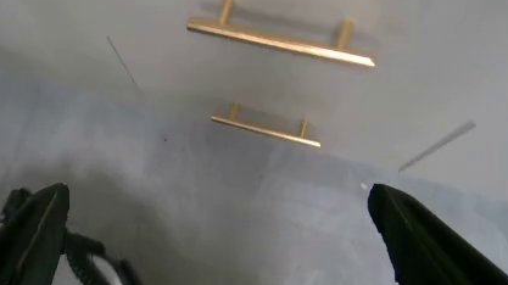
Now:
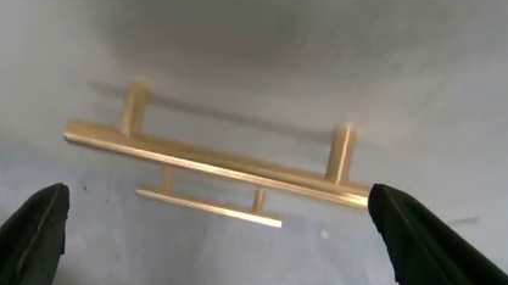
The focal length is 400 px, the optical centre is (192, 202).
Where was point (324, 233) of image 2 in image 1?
[363, 185]
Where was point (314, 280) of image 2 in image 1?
[353, 226]
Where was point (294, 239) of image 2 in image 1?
[337, 190]
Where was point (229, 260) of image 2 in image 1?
[280, 203]
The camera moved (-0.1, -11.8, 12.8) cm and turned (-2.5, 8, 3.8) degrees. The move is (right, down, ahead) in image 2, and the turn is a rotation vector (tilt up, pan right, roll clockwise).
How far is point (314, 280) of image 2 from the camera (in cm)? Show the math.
In image 1: (353, 226)
Lens distortion: small
With the camera's turn undone = (353, 226) rotated by (2.5, -8, -3.8) degrees = (292, 199)
Parallax in y = 199 − 280 = -81 px
Pixels from centre = 199 − 202 = -3 px
Depth = (focal length × move down − pixels from centre × move ahead) / parallax = (400 × (-11.8) − (-3) × 12.8) / (-81) = (-4720 − (-38.4)) / (-81) = -4681.6 / (-81) = 57.8 cm
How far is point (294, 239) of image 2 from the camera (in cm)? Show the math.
In image 1: (337, 190)
Lens distortion: small
With the camera's turn undone = (337, 190) rotated by (2.5, -8, -3.8) degrees = (275, 166)
Parallax in y = 166 − 239 = -73 px
Pixels from centre = 166 − 202 = -36 px
Depth = (focal length × move down − pixels from centre × move ahead) / parallax = (400 × (-11.8) − (-36) × 12.8) / (-73) = (-4720 − (-460.8)) / (-73) = -4259.2 / (-73) = 58.3 cm
